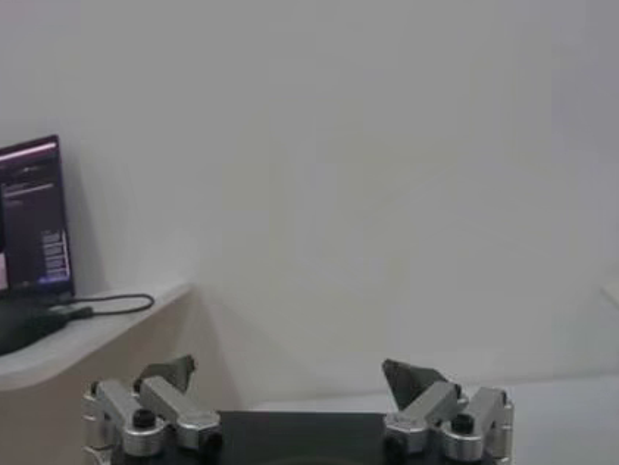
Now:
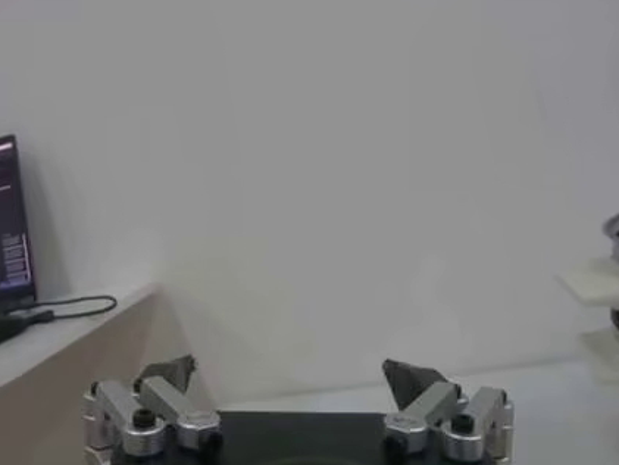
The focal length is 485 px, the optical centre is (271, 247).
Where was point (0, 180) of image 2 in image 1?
[43, 178]
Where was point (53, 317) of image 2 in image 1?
[92, 313]
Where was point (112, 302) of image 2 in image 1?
[149, 300]
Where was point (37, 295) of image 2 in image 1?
[75, 291]
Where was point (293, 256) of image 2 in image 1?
[326, 260]
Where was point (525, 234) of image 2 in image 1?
[565, 244]
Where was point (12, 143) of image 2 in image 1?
[55, 143]
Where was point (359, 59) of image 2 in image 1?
[398, 64]
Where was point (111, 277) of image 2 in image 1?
[147, 276]
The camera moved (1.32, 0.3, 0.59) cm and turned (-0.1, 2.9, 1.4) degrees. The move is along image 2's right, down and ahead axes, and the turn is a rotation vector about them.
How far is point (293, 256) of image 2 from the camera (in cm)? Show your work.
Match in image 1: (326, 260)
Lens distortion: small
Corrected for the turn = (326, 260) rotated by (0.1, -2.9, -1.4) degrees = (302, 258)
Parallax in x = 302 - 293 = 9 px, too small to triangulate
Depth: about 68.8 cm
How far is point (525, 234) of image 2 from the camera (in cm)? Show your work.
Match in image 1: (565, 244)
Lens distortion: small
Corrected for the turn = (565, 244) rotated by (0.1, -2.9, -1.4) degrees = (532, 237)
Parallax in x = 532 - 525 = 7 px, too small to triangulate
Depth: about 62.0 cm
